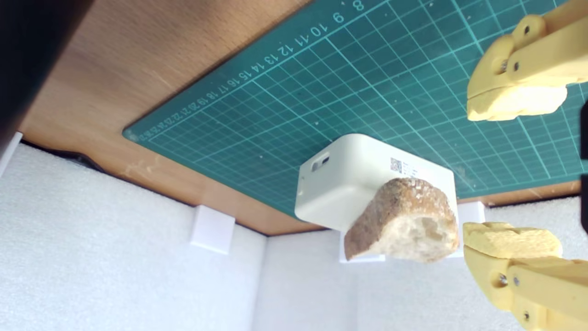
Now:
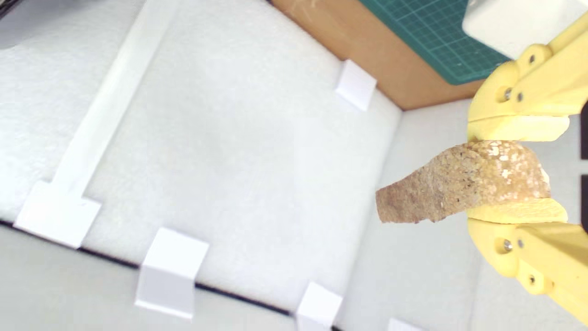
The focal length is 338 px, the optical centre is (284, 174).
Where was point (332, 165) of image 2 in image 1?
[201, 325]
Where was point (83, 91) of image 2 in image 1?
out of view
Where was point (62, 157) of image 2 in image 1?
out of view
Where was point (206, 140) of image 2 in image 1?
out of view
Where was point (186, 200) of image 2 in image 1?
out of view
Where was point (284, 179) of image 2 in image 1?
out of view
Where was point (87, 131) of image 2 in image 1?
out of view
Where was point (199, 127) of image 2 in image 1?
out of view
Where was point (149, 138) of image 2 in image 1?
out of view
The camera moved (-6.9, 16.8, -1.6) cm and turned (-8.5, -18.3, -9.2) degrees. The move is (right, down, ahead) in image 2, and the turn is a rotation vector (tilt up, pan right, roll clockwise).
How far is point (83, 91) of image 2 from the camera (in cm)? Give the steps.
In image 1: out of view, so can't triangulate
Depth: about 46.5 cm
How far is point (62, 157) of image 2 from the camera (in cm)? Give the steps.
In image 1: out of view, so can't triangulate
Depth: about 45.8 cm
